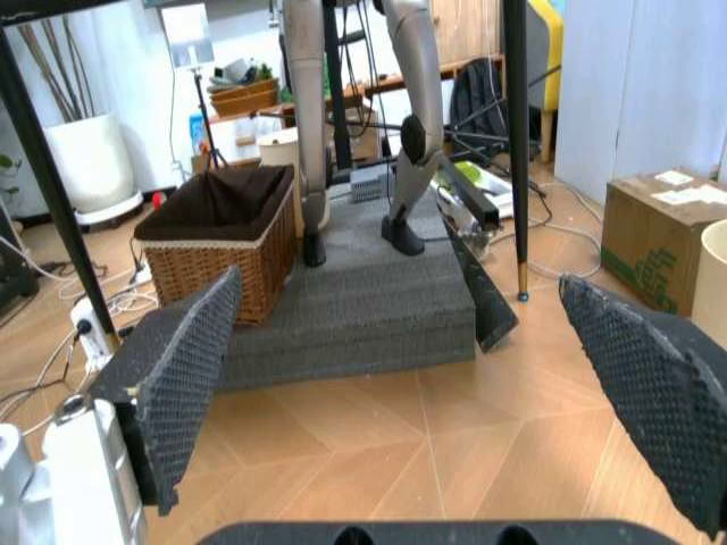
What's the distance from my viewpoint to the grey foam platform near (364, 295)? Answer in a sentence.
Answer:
As far as I can tell, the grey foam platform near (364, 295) is 99.9 centimeters from the camera.
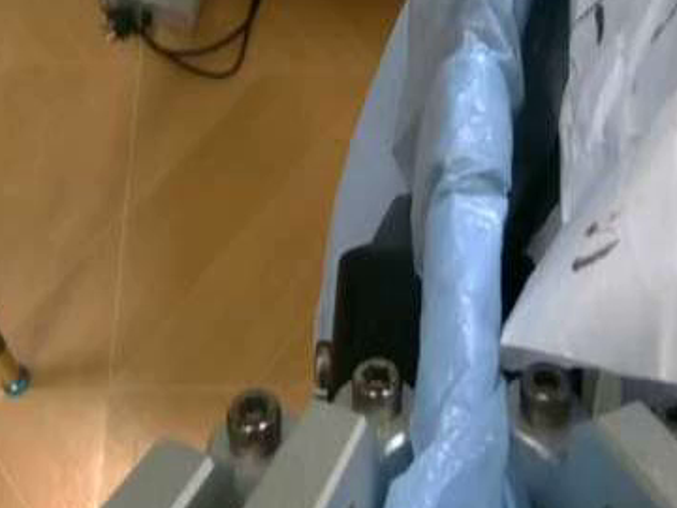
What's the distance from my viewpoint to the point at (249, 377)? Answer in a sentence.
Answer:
As far as I can tell, the point at (249, 377) is 85.0 centimeters from the camera.
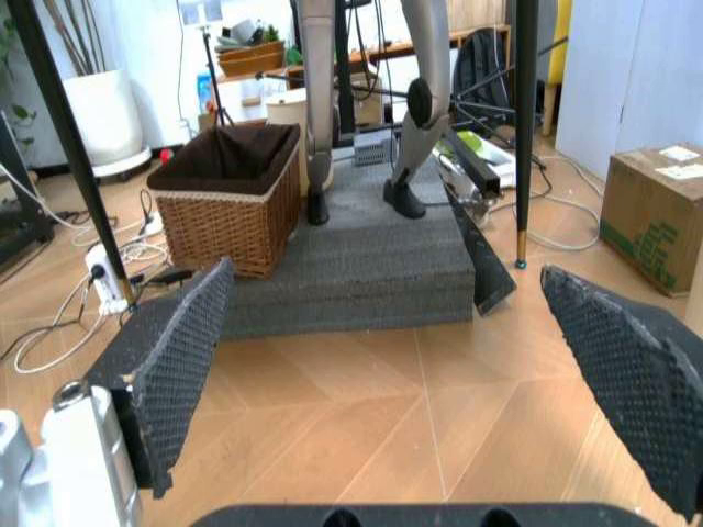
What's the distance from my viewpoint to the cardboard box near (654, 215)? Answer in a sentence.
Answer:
As far as I can tell, the cardboard box near (654, 215) is 90.4 centimeters from the camera.
